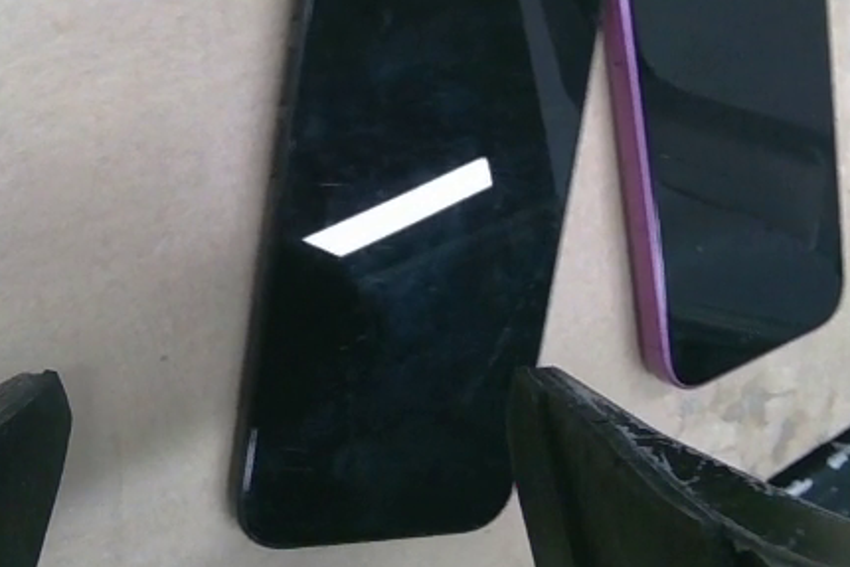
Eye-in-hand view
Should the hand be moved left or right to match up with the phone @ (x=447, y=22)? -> right
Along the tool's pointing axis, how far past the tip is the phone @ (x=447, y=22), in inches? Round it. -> roughly 3 in
